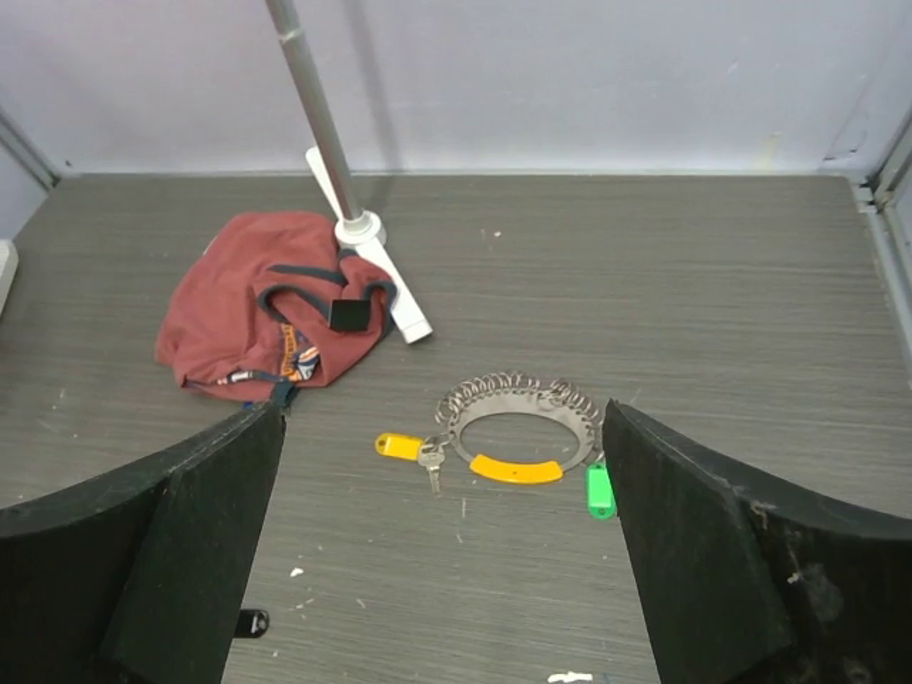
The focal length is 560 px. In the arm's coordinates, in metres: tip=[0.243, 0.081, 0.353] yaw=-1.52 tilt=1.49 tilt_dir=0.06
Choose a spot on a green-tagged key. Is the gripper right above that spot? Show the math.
Green-tagged key: pixel (603, 509)
Where the gripper would land: (513, 628)
Gap right in the image ~ 0.081 m
Gap up in the image ~ 0.088 m
Image right, in the arm's axes = (cos(yaw), sin(yaw)) = (cos(-1.52), sin(-1.52)) = (0.051, -0.999)
Image up, in the arm's axes = (-sin(yaw), cos(yaw)) = (0.999, 0.051)
Move = gap right * image right + gap up * image up = 0.081 * (0.051, -0.999) + 0.088 * (0.999, 0.051) = (0.092, -0.076) m
Target = tip + move = (0.243, 0.081) + (0.092, -0.076) = (0.335, 0.005) m
Distance to move = sqrt(0.092**2 + (-0.076)**2) = 0.119 m
Lined up (within 0.02 m)? 0.119 >= 0.02, so no
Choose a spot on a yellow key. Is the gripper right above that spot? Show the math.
Yellow key: pixel (391, 445)
Where the gripper would land: (513, 628)
Gap right in the image ~ -0.104 m
Gap up in the image ~ 0.158 m
Image right, in the arm's axes = (cos(yaw), sin(yaw)) = (cos(-1.52), sin(-1.52)) = (0.051, -0.999)
Image up, in the arm's axes = (-sin(yaw), cos(yaw)) = (0.999, 0.051)
Move = gap right * image right + gap up * image up = -0.104 * (0.051, -0.999) + 0.158 * (0.999, 0.051) = (0.153, 0.112) m
Target = tip + move = (0.243, 0.081) + (0.153, 0.112) = (0.396, 0.193) m
Distance to move = sqrt(0.153**2 + 0.112**2) = 0.190 m
Lined up (within 0.02 m)? 0.190 >= 0.02, so no
